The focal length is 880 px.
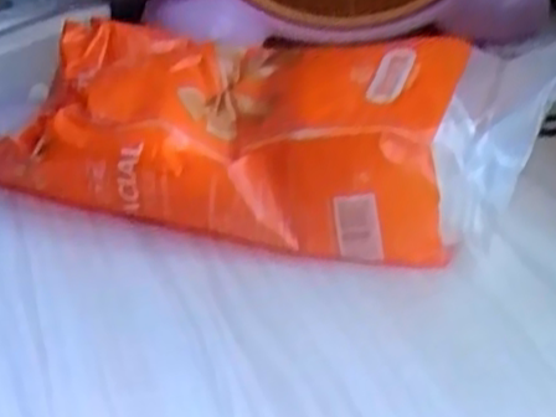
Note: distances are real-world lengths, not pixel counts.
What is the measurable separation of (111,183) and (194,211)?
0.156 ft

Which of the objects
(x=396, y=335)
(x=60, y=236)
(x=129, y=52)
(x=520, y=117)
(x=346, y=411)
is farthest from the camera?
(x=129, y=52)

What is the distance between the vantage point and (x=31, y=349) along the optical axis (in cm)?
38.8

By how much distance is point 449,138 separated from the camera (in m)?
0.421

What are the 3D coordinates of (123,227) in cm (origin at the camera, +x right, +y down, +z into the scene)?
(-8.5, 1.1, 47.6)

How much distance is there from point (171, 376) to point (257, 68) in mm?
217

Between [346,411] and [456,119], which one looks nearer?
[346,411]

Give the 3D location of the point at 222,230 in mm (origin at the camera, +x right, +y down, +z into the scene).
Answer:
(-28, 11, 448)

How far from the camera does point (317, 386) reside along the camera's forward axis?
347 millimetres

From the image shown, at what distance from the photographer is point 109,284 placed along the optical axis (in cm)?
42.8

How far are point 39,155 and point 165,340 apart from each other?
144 millimetres

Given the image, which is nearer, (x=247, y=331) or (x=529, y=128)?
(x=247, y=331)

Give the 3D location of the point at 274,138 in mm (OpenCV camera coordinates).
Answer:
(-2, -35, 445)

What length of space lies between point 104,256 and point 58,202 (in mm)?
59

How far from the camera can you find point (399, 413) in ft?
1.099

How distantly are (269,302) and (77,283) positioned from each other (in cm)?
10.1

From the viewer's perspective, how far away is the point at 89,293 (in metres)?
0.423

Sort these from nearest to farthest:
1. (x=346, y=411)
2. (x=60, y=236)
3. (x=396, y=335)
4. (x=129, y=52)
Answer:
(x=346, y=411)
(x=396, y=335)
(x=60, y=236)
(x=129, y=52)

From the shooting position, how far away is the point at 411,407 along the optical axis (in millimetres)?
338

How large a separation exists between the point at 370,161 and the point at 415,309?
0.073 metres

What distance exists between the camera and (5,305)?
1.362ft

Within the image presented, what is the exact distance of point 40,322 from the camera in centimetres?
40.7

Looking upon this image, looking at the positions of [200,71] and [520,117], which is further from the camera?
[200,71]
